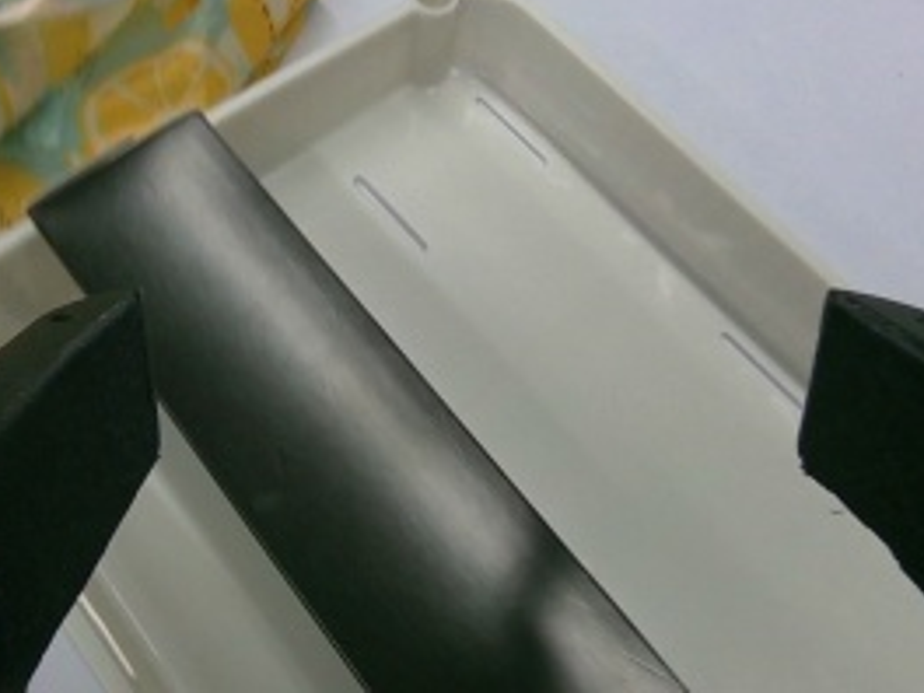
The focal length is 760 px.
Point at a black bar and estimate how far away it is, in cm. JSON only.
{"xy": [372, 446], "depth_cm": 16.0}
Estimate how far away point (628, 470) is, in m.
0.221
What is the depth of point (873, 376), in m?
0.084
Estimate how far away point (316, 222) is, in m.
0.246
